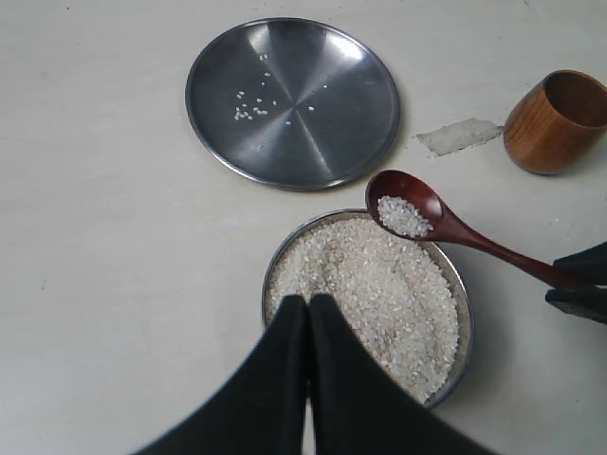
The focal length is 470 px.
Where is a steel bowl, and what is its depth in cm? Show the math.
Location: (276, 277)
Edges: (281, 246), (469, 345)
Size in pixels = sqrt((469 - 281)^2 + (345 - 246)^2) = 212 px
Actual size: about 13.6 cm
Distance = focal length * actual size / size in pixels = 470 * 13.6 / 212 = 30.2 cm
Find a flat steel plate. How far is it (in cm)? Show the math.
Location: (295, 100)
Edges: (191, 69), (396, 138)
Size in pixels = sqrt((396 - 191)^2 + (138 - 69)^2) = 216 px
Actual size: about 20.3 cm
Distance = focal length * actual size / size in pixels = 470 * 20.3 / 216 = 44.2 cm
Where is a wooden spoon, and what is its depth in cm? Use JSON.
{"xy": [410, 211], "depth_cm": 32.4}
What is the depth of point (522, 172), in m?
0.453
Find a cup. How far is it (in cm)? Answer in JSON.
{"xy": [559, 124], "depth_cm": 39.4}
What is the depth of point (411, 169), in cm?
43.7
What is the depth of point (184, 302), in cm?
34.8
